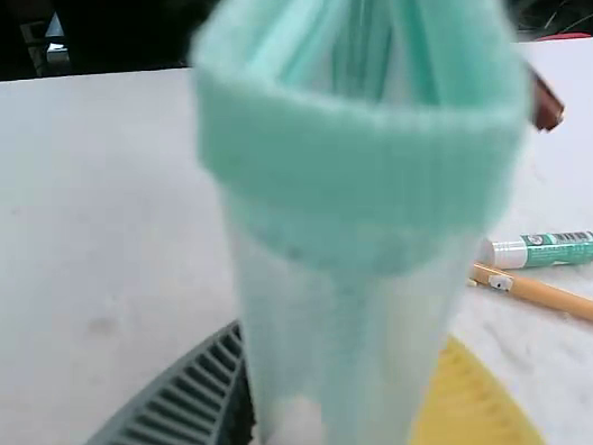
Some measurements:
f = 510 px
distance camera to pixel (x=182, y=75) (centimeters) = 46
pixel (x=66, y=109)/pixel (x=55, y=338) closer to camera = pixel (x=55, y=338)
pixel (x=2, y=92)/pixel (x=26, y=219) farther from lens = pixel (x=2, y=92)
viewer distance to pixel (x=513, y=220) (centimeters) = 34
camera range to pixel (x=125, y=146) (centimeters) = 38
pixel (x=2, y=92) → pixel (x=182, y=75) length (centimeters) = 15
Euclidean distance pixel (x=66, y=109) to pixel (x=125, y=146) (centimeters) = 7
